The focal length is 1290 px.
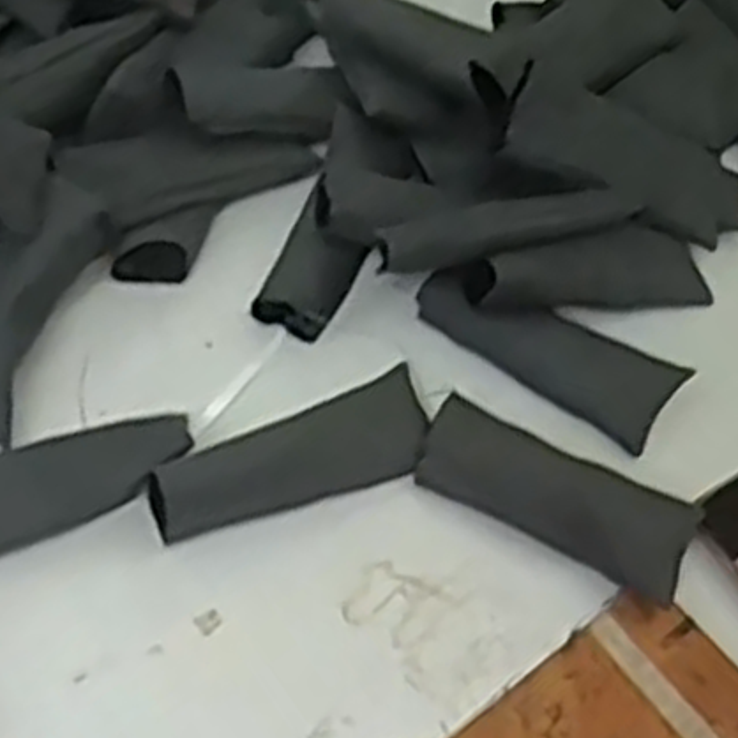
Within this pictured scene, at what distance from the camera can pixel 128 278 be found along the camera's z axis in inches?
21.14

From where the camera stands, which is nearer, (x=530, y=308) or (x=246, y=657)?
(x=246, y=657)

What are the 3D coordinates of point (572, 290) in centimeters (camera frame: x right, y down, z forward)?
(8.0, -3.1, 50.0)

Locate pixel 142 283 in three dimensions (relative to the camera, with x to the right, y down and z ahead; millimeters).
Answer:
(-92, -35, 539)

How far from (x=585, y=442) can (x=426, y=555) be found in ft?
0.250

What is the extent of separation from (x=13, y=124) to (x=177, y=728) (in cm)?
23.2

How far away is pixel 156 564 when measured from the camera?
0.468 m

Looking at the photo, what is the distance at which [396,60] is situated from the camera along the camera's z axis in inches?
21.54

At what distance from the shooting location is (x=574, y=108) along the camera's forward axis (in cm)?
48.8

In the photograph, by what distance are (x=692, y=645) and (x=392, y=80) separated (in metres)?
0.261

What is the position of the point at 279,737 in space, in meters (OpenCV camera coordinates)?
(-0.028, 0.120, 0.435)

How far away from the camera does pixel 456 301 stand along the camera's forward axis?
0.507 m

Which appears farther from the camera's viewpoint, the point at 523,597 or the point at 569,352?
the point at 569,352

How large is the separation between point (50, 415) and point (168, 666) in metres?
0.111

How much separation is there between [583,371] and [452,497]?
0.243 feet

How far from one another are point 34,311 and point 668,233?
0.250 m

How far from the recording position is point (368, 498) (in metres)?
0.481

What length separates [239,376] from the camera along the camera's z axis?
0.512m

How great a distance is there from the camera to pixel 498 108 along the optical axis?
50.1 cm

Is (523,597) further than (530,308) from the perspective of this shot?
No

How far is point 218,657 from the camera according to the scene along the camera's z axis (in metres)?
0.450
